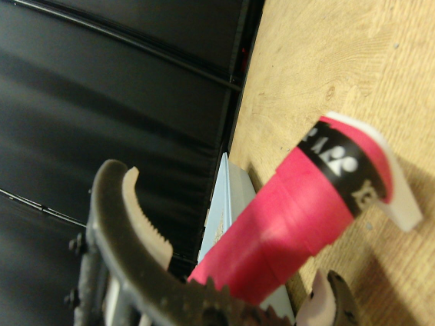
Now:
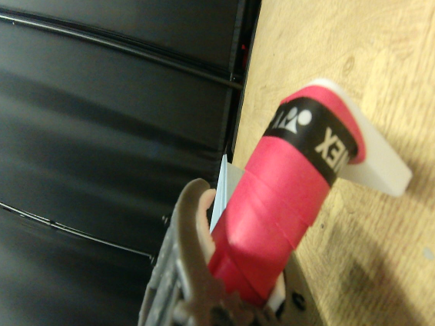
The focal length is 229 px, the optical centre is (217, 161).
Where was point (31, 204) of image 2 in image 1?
[23, 186]
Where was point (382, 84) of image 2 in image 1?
[350, 111]
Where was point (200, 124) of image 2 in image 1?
[197, 121]
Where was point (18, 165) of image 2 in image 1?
[12, 147]
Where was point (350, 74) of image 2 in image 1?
[331, 100]
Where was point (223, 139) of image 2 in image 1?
[220, 137]
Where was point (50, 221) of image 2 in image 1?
[42, 206]
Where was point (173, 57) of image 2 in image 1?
[175, 54]
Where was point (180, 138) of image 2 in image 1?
[176, 133]
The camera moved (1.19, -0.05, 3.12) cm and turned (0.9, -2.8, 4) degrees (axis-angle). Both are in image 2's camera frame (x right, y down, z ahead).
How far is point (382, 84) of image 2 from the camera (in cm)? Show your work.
Match in image 1: (350, 111)
Lens distortion: small
Without the rotation = (350, 111) rotated by (-0.9, 2.8, -4) degrees = (361, 104)
Parallax in x = 361 − 382 = -21 px
Pixels from centre = 361 − 217 = 144 px
Depth = (focal length × move right − pixels from centre × move ahead) ÷ parallax = (229 × 1.19 − 144 × 3.12) ÷ (-21) = (272.51 − 449.28) ÷ (-21) = -176.77 ÷ (-21) = 8.4 cm
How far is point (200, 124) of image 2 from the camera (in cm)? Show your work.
Match in image 1: (197, 121)
Lens distortion: small
Without the rotation = (197, 121) rotated by (-0.9, 2.8, -4) degrees = (206, 126)
Parallax in x = 206 − 200 = 6 px, too small to triangulate
Depth by eye ≈ 61.8 cm
